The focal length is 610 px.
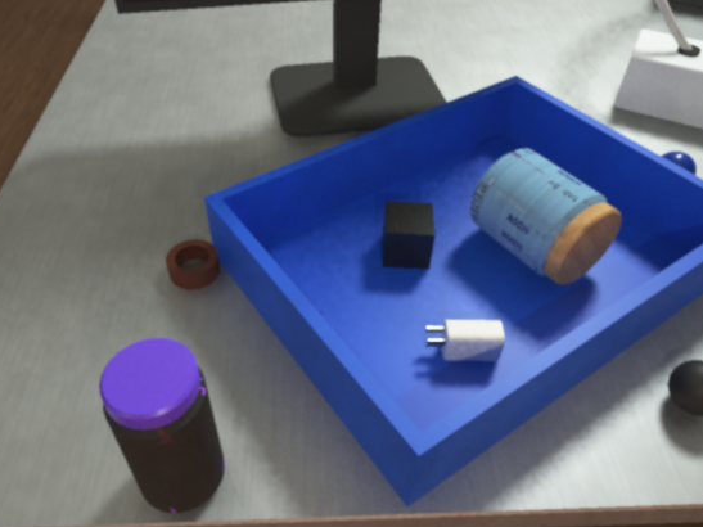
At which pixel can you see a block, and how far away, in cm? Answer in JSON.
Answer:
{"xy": [408, 235], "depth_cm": 56.3}

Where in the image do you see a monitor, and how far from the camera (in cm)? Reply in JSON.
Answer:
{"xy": [356, 4], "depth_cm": 73.5}

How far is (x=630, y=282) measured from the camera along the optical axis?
0.589 metres

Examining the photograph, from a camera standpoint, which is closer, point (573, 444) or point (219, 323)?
point (573, 444)

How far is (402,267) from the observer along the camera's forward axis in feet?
1.946

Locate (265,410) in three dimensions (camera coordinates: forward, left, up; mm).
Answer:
(484, 68, -116)

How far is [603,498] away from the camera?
445 mm

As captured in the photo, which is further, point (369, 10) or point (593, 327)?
point (369, 10)

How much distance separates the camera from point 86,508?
0.426 meters

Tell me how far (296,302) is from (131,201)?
291mm

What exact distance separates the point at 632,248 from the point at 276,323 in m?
0.365

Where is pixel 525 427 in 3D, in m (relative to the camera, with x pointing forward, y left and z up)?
(0.482, -0.134, -0.126)

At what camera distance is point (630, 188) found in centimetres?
64.1

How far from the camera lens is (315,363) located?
475 mm

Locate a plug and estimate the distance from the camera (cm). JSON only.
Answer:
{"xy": [469, 339], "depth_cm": 49.8}

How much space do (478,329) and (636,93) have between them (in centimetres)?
47.2

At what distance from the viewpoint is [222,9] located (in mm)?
1004

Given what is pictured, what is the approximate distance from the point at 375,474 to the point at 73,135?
55.6 centimetres

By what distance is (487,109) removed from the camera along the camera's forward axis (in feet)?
2.314
